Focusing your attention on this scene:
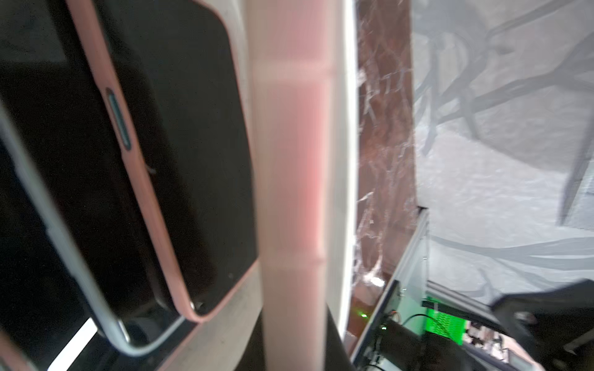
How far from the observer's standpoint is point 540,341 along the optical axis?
14.9 cm

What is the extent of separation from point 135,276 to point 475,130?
0.547 meters

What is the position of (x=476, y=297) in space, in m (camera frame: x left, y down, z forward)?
(-0.528, 0.307, 0.605)

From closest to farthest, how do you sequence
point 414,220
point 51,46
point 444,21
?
point 51,46, point 444,21, point 414,220

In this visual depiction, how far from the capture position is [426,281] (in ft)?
2.191

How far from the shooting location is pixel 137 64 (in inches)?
3.05

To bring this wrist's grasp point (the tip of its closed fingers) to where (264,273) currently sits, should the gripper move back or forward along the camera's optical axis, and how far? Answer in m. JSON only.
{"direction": "back", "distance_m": 0.040}

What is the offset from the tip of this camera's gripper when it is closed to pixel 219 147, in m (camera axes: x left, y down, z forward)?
(0.039, -0.068, 0.013)

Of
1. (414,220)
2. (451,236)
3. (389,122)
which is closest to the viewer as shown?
(389,122)

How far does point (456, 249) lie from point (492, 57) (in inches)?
17.47

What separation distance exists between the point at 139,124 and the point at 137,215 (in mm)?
35

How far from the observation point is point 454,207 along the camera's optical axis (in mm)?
514

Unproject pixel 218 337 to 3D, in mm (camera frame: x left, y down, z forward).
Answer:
(57, 105, 153)

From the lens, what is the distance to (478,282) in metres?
0.576

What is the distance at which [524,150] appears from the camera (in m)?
0.376

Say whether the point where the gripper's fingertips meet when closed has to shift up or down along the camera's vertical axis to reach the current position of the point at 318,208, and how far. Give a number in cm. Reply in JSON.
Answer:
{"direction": "up", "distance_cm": 4.5}

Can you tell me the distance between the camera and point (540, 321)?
15.3 centimetres

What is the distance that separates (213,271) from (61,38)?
10.1cm

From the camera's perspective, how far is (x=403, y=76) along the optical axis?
0.342 meters

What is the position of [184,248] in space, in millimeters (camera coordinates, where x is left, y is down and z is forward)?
(52, 28, 96)

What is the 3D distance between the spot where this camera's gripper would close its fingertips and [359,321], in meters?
0.323

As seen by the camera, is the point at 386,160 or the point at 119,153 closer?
the point at 119,153

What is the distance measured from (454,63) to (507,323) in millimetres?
408

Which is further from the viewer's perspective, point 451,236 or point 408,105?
point 451,236

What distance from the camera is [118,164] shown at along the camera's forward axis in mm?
81

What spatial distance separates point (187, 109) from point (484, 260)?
723 mm

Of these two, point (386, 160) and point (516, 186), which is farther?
point (516, 186)
